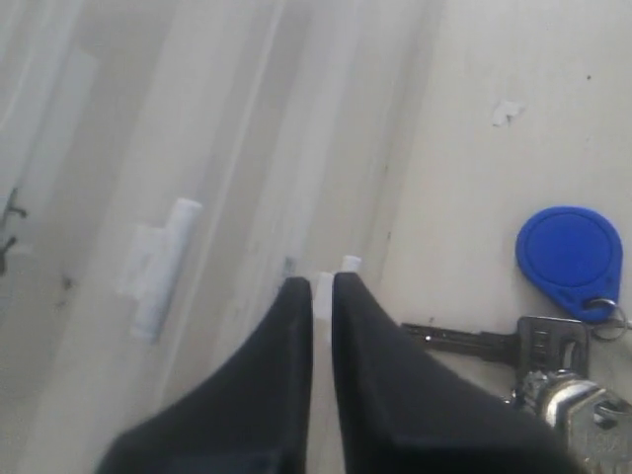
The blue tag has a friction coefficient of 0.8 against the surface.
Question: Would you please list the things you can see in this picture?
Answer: I can see a round blue tag with a metal ring, some dark and silvery metal items, a pale surface, whitish translucent material and dark gripper fingers.

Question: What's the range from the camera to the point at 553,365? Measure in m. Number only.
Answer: 0.154

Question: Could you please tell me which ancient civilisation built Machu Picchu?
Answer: The Inca

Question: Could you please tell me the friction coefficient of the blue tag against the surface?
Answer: The friction coefficient of the blue tag is 0.8.

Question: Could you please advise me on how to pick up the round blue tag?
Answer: Grip the blue tag gently by its flat edges and lift slowly, as a metal ring is attached to it.

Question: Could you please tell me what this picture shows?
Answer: It shows a close-up view past dark gripper fingers of a pale surface, with a blue tag and metal items on the right and whitish translucent material on the left.

